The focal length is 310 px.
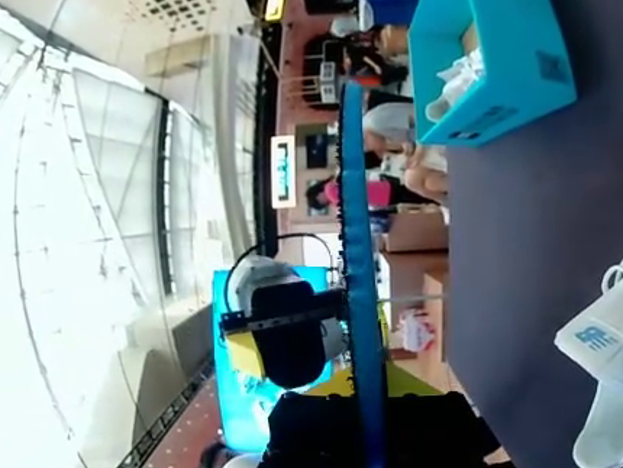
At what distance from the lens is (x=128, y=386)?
3956 mm

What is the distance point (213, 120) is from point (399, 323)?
216.62 inches

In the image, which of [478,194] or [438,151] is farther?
[438,151]

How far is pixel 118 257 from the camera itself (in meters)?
4.69

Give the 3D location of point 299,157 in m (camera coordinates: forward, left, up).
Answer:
(6.725, 0.312, 1.714)

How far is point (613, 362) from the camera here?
0.288ft

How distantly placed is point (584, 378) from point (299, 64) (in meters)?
7.35

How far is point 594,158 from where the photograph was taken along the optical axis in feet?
0.77

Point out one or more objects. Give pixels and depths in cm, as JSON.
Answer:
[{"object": "small dark label", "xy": [549, 68], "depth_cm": 24.5}]

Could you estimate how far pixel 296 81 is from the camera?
643.3 centimetres

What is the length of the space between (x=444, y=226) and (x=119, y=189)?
537.1 cm

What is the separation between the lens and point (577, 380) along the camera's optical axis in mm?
253

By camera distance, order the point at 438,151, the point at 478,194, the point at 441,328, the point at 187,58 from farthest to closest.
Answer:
1. the point at 187,58
2. the point at 441,328
3. the point at 438,151
4. the point at 478,194

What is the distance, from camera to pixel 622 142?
0.600 ft

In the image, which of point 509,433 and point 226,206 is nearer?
point 509,433

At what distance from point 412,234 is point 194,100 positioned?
546.2 centimetres

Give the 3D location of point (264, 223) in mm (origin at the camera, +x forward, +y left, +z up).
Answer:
(6973, 1087, 236)

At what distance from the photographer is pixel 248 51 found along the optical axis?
20.260ft
